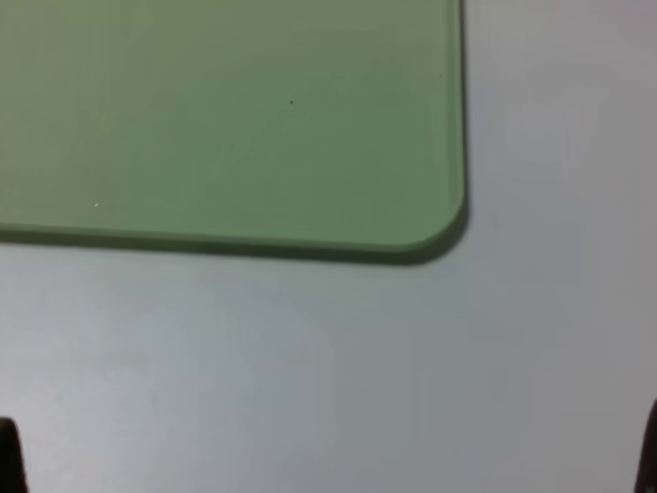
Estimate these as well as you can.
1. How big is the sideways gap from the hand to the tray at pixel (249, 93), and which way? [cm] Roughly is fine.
left by 3
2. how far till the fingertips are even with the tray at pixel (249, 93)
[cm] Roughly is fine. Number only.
31
